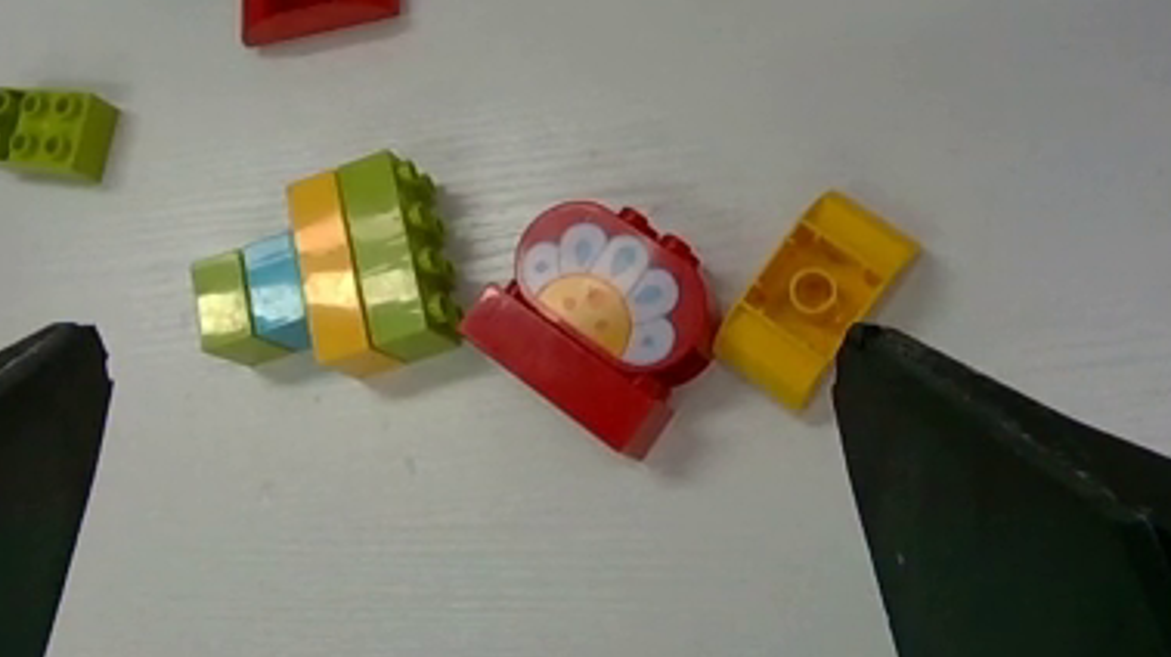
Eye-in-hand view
Suppose the lime brick seen at (48, 134) stays put and the red flower brick seen at (596, 326) gets nudged away from it. Seen from the camera, does the red flower brick seen at (596, 326) slide left or right? right
Sweeping your gaze down the frame from its upper edge, which would you notice first, the lime brick seen at (48, 134) or the red flower brick seen at (596, 326)? the lime brick
If the arm carries something sideways from the yellow brick seen at (816, 295) to the lime brick seen at (48, 134), which direction does it move across the picture, left or right? left
Pulling the yellow brick seen at (816, 295) to centre it in the picture: is the leading edge its left or right side? left
If pixels are streamed from the bottom row upward, does the lime brick seen at (48, 134) arrive before the red flower brick seen at (596, 326)? no
